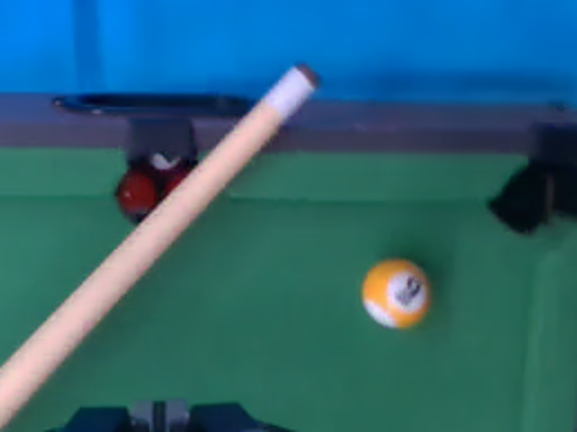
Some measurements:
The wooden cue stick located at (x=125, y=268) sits 34 cm from the camera.
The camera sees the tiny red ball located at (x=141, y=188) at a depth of 35 cm.
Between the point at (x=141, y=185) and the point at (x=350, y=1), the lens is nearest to the point at (x=141, y=185).
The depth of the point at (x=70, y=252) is 37 cm.
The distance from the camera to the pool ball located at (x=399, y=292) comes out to 38 cm.
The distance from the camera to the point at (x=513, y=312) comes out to 41 cm.
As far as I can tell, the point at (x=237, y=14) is 41 cm from the camera.
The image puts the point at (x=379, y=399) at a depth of 40 cm.
